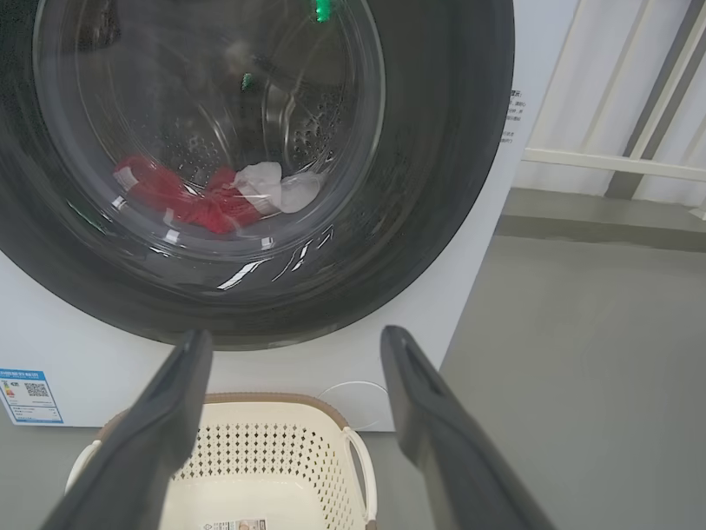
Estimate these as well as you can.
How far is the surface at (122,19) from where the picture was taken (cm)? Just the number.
36.7
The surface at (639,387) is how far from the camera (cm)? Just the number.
87.8
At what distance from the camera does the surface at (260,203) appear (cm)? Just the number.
50.0
